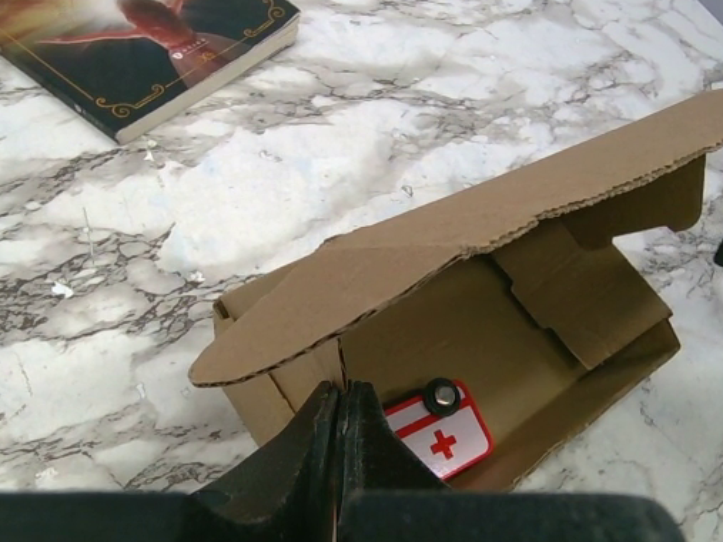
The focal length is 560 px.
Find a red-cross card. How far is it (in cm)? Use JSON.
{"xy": [452, 440], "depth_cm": 22.9}
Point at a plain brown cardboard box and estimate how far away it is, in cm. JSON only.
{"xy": [499, 288], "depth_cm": 29.3}
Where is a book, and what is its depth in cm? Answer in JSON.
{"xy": [129, 50], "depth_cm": 29.9}
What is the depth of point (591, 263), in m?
0.268
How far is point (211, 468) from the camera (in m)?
0.217
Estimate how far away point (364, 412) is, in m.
0.117
